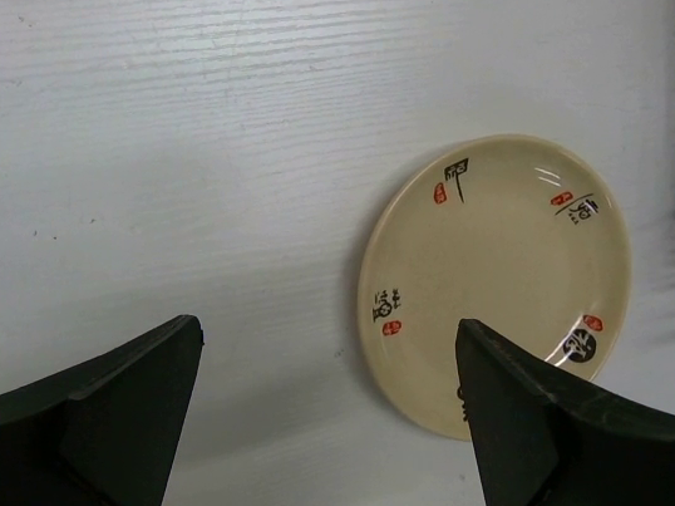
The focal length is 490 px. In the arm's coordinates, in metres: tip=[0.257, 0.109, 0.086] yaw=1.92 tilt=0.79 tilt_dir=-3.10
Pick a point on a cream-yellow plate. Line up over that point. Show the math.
Cream-yellow plate: at (504, 235)
Where the gripper would land: (281, 287)
Error right in the image ≈ 0.113 m
Error up in the image ≈ 0.022 m
Image right, in the arm's axes = (cos(yaw), sin(yaw)) = (cos(1.92), sin(1.92)) = (-0.342, 0.940)
Image up, in the arm's axes = (-sin(yaw), cos(yaw)) = (-0.940, -0.342)
Move = error right × image right + error up × image up = 0.113 × (-0.342, 0.940) + 0.022 × (-0.940, -0.342) = (-0.059, 0.099) m
New position = tip + move = (0.257, 0.109) + (-0.059, 0.099) = (0.198, 0.208) m
Distance to move = √((-0.059)² + 0.099²) = 0.115 m
Lined up before moving (within 0.02 m)? 0.115 ≥ 0.02, so no
